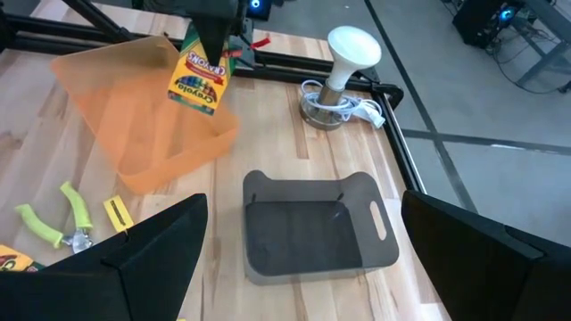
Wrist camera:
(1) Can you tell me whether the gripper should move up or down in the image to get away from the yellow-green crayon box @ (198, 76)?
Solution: down
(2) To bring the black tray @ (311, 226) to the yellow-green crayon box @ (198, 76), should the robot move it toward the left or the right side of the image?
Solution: left
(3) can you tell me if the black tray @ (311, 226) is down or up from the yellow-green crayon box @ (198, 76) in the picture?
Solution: down
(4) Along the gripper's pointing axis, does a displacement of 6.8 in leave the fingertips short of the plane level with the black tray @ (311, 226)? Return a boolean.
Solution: true
